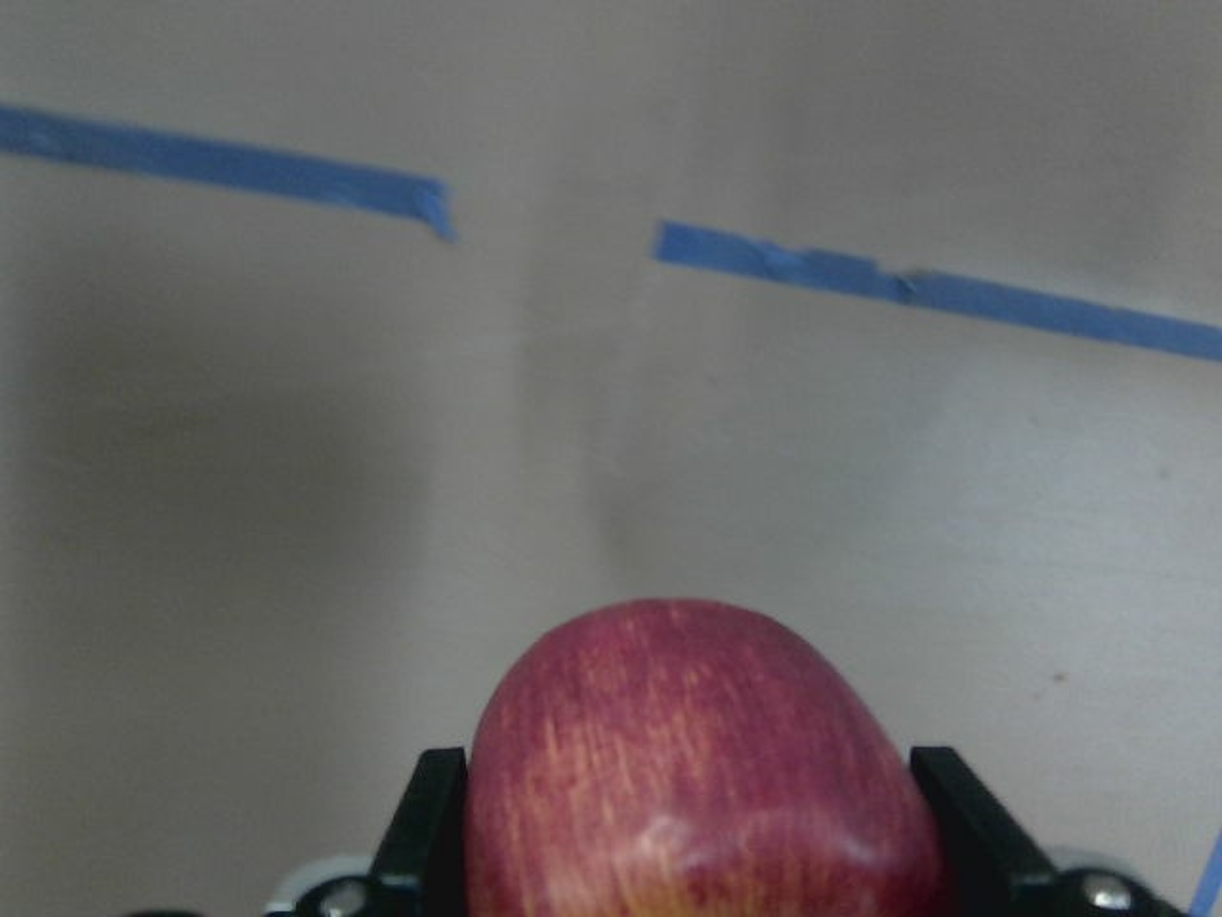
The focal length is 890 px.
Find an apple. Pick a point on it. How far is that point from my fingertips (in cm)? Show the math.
Where the fingertips would meet: pixel (684, 779), depth ~ 16.0 cm
Apple: pixel (676, 763), depth ~ 14.0 cm
Forward = object depth - fingertip depth = 14.0 - 16.0 = -2.0 cm
Right of the fingertips ~ -0.3 cm
Down from the fingertips ~ -1.0 cm
Distance = sqrt(forward**2 + right**2 + down**2) = sqrt((-2.0)**2 + (-0.3)**2 + (-1.0)**2) = 2.3 cm
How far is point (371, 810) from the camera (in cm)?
24.7
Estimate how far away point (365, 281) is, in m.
0.208
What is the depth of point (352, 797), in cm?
24.5
